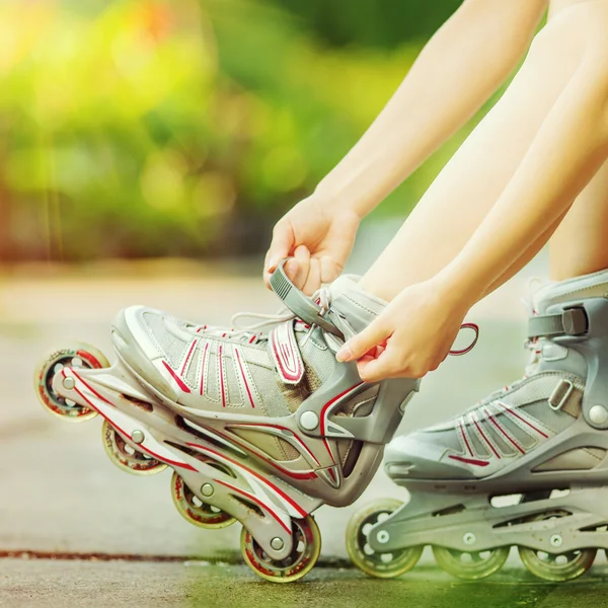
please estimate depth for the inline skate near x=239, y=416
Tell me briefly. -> Roughly 1.25 metres from the viewpoint.
